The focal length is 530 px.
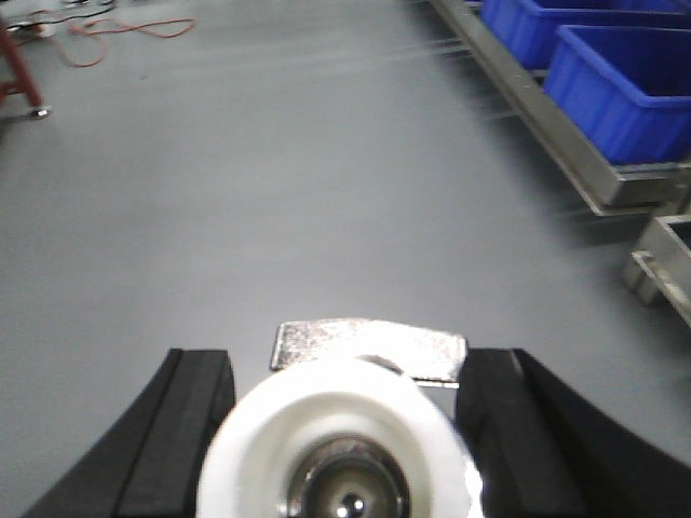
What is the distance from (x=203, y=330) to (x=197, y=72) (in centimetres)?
132.4

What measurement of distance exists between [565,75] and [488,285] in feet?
2.720

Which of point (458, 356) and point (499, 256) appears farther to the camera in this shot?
point (499, 256)

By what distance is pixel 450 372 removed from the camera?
0.191 m

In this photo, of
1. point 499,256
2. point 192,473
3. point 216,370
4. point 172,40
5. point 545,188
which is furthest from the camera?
point 172,40

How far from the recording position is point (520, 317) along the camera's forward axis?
4.651 ft

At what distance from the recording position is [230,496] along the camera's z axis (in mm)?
94

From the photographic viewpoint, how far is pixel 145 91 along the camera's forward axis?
2.123 meters

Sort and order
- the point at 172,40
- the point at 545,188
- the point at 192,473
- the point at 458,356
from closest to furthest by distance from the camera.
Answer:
the point at 192,473
the point at 458,356
the point at 545,188
the point at 172,40

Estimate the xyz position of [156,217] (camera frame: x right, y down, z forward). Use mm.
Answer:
(-555, -70, 1576)

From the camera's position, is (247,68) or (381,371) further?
(247,68)

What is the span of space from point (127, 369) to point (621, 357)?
1.257m

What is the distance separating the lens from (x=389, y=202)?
1562mm

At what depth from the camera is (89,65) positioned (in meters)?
2.516

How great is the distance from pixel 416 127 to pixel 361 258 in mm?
559

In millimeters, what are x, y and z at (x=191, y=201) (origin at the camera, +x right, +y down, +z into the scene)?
(-466, -122, 1627)

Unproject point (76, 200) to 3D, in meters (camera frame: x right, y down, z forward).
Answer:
(-0.832, -0.128, 1.667)

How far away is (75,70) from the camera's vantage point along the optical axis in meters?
2.441

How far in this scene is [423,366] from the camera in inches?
8.24

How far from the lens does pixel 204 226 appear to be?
1557 millimetres

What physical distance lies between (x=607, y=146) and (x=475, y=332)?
2.433ft

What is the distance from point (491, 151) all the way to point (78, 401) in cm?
136.9

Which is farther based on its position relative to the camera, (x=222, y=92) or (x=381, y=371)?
(x=222, y=92)
